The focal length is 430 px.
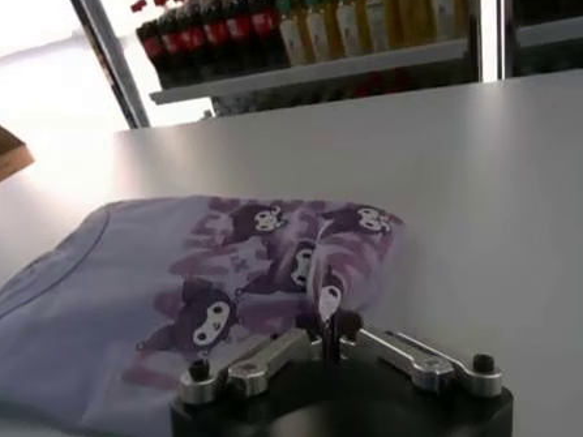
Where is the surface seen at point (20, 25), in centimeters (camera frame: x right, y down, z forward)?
(-131.5, -93.6, 218.7)

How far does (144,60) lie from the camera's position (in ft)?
6.653

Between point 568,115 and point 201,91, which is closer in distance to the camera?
point 568,115

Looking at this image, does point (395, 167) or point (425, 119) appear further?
point (425, 119)

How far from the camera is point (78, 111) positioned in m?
2.372

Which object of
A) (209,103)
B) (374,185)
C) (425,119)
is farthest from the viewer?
(209,103)

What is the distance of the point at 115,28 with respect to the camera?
200.3cm

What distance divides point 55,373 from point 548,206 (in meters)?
0.314

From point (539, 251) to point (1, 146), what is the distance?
3.002m

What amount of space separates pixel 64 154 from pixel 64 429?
1.857ft

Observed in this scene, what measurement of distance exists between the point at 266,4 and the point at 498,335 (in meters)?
1.050

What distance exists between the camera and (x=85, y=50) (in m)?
2.139

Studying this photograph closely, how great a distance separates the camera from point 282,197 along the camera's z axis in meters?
0.388

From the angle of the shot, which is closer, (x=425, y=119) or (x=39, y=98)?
(x=425, y=119)

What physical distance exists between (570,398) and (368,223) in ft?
0.449

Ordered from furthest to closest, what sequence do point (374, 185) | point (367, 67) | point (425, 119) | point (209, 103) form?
point (209, 103), point (367, 67), point (425, 119), point (374, 185)

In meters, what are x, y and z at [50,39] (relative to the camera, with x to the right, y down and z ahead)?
(-1.167, -0.865, 2.174)

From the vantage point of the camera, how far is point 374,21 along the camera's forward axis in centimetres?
98.9

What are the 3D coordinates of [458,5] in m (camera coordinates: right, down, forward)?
(0.355, -0.451, 0.905)

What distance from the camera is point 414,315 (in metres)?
0.233

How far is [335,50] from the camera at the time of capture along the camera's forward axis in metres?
1.061

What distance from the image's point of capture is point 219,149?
53.1 centimetres

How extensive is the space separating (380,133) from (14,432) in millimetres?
376
